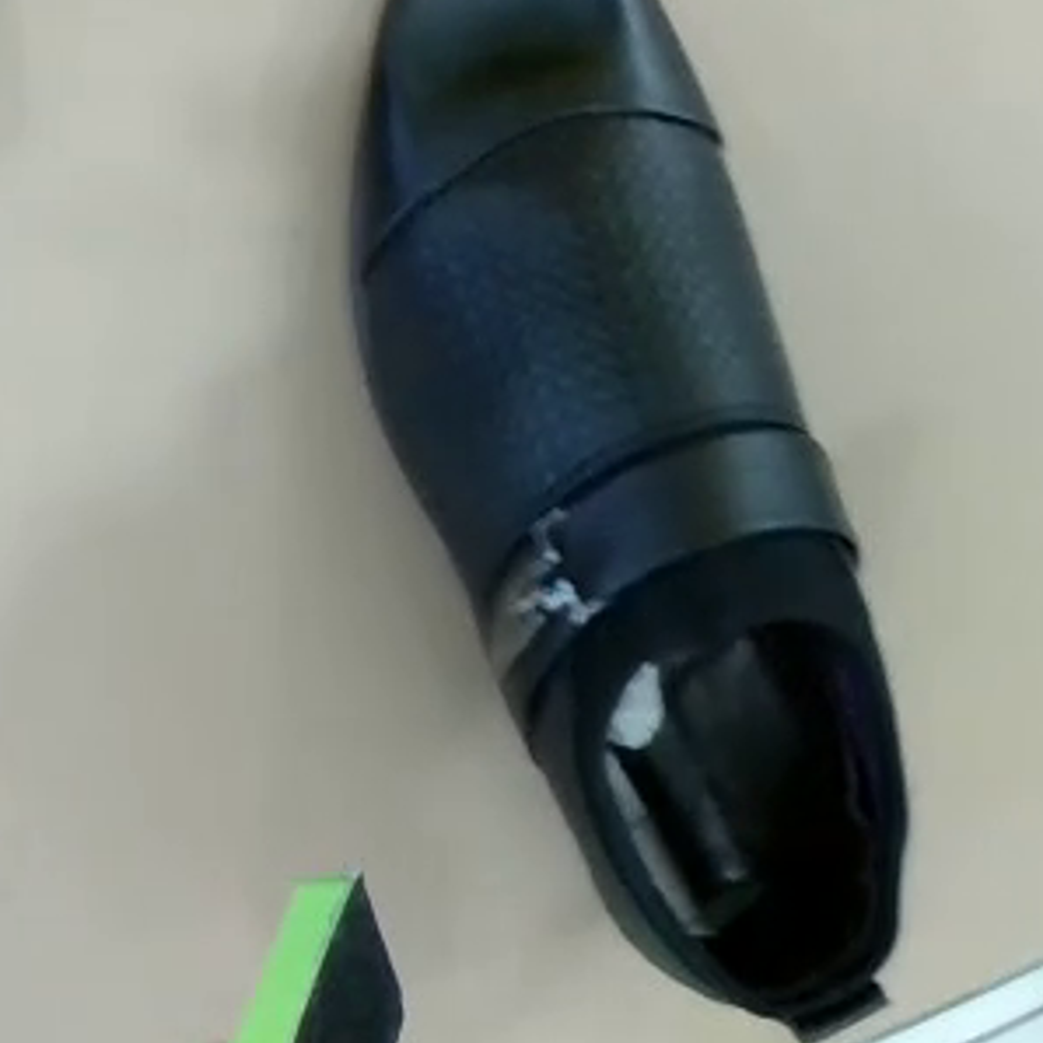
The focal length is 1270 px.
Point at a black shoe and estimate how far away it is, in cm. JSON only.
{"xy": [582, 390], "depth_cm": 25.7}
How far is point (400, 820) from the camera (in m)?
0.329
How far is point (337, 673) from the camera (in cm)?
31.6
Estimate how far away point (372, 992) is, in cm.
12.9
